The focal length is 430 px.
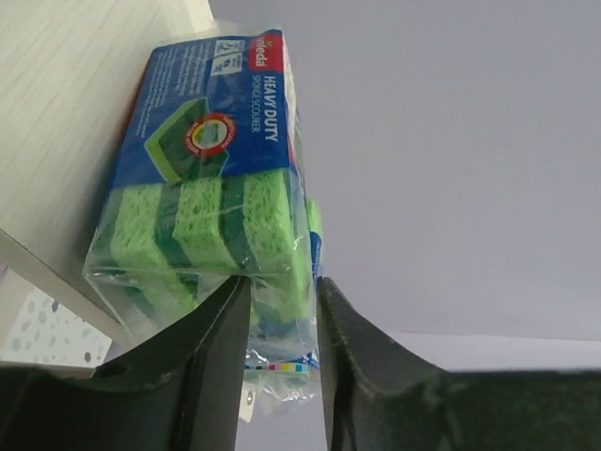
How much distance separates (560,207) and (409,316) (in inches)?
12.22

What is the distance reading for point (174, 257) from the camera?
13.3cm

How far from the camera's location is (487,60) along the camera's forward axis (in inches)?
14.32

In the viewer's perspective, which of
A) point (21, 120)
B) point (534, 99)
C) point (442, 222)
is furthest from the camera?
point (442, 222)

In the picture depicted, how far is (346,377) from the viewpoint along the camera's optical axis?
75 millimetres

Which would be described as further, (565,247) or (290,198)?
(565,247)

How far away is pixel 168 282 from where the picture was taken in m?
0.14

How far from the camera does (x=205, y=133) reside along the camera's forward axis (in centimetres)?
15.2

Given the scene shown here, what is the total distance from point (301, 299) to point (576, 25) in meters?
0.35

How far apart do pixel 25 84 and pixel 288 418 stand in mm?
660

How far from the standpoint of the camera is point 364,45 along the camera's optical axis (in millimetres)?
363

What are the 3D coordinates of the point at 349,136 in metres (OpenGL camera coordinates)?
(0.051, 0.093, -0.440)

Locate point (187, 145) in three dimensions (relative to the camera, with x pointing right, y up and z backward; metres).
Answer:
(-0.040, 0.029, -0.150)

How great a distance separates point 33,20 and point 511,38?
35.3cm

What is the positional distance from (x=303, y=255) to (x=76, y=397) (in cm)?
10.5

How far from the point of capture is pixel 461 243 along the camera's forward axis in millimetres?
552

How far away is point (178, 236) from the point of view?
128 mm

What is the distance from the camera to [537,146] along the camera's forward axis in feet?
1.39

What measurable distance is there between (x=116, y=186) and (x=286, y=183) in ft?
0.20

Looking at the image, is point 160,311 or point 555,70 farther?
point 555,70

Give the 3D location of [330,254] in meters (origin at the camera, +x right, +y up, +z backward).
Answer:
(0.043, -0.041, -0.598)

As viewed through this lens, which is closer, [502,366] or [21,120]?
[21,120]

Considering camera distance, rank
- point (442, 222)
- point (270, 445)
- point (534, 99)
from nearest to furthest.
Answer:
point (534, 99) < point (442, 222) < point (270, 445)
